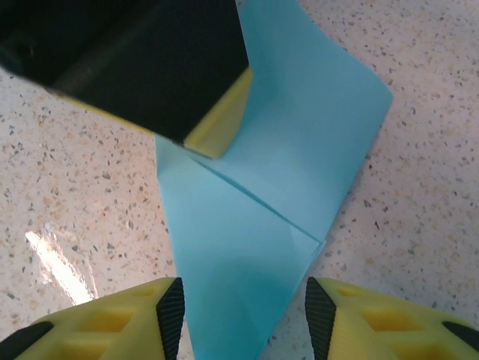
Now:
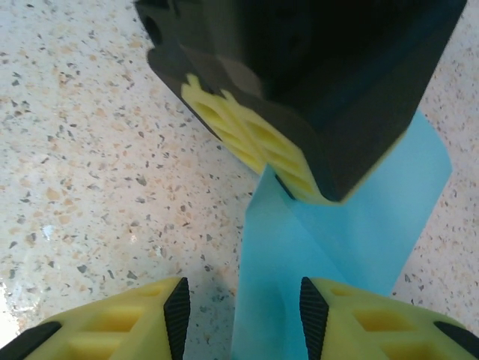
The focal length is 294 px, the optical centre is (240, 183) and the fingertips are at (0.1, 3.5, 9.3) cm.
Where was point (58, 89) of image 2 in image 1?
[39, 128]
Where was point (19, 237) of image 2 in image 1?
[31, 234]
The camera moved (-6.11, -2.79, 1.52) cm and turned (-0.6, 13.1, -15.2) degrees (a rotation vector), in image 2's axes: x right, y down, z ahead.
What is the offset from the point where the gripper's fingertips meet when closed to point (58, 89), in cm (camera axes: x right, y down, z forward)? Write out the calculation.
Same point in image 1: (39, 128)
Lens distortion: small
Corrected for the turn = (39, 128) rotated by (0.6, -13.1, 15.2) degrees = (-51, 41)
Shift in x = -51 - 58 = -109 px
Pixels from centre = -51 - 240 = -291 px
Depth = (focal length * move right - pixels from centre * move ahead) / shift = (294 * (-6.11) - (-291) * 1.52) / (-109) = (-1796.34 - (-442.32)) / (-109) = -1354.02 / (-109) = 12.4 cm
Right of the camera = (x - centre x) * depth / focal length = (58 - 240) * 12.4 / 294 = -7.7 cm
Down from the camera = (y - centre y) * depth / focal length = (89 - 183) * 12.4 / 294 = -4.0 cm
From the fingertips = (right, down, depth) - fingertips = (-7.7, -4.0, 12.4) - (0.1, 3.5, 9.3) = (-7.8, -7.5, 3.1) cm
Would the fingertips close on that exact spot? no
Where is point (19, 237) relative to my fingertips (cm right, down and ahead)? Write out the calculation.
Same point in image 1: (31, 234)
Lens distortion: small
Corrected for the turn = (31, 234) rotated by (0.6, -13.1, 15.2) degrees = (-99, 162)
Shift in x = -99 - 19 = -118 px
Pixels from centre = -99 - 240 = -339 px
Depth = (focal length * move right - pixels from centre * move ahead) / shift = (294 * (-6.11) - (-339) * 1.52) / (-118) = (-1796.34 - (-515.28)) / (-118) = -1281.06 / (-118) = 10.9 cm
Right of the camera: about -8.4 cm
Down from the camera: about 2.0 cm
From the fingertips = (right, down, depth) - fingertips = (-8.4, 2.0, 10.9) - (0.1, 3.5, 9.3) = (-8.5, -1.5, 1.6) cm
Would the fingertips close on that exact spot? no
